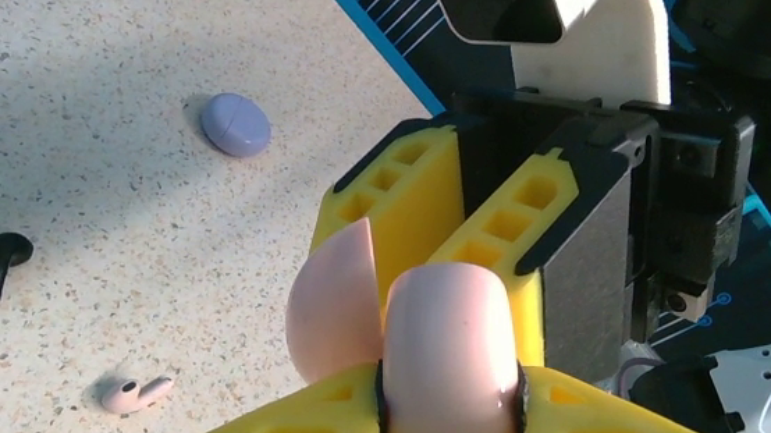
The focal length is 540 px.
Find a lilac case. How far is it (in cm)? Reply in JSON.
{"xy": [233, 124], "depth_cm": 37.2}
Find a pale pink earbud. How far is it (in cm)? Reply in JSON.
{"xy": [134, 393], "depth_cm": 24.1}
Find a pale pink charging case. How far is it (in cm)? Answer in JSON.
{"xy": [447, 354], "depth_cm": 7.3}
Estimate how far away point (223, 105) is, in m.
0.38
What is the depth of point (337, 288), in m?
0.11
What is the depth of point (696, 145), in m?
0.14
